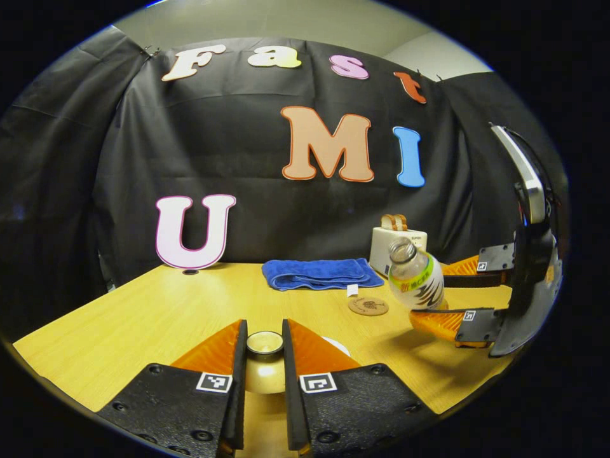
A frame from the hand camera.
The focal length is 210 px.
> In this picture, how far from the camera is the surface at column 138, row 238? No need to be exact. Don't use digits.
five hundred sixty-two millimetres
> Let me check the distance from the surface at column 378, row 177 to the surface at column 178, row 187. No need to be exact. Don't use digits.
seven hundred sixty-four millimetres
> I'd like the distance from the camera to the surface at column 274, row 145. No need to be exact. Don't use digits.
six hundred sixty-three millimetres
